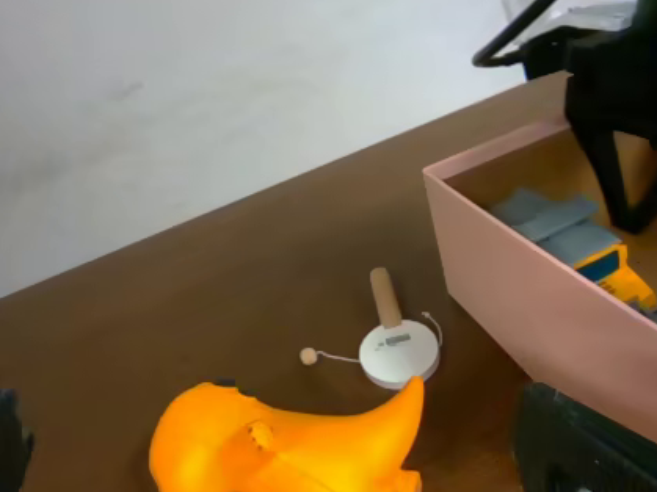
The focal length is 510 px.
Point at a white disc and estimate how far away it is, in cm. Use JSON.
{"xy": [400, 350], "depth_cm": 32.2}
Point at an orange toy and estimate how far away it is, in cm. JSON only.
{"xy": [239, 450], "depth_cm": 23.6}
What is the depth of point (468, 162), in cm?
31.6
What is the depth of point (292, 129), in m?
0.61
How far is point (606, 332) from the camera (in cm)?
20.0
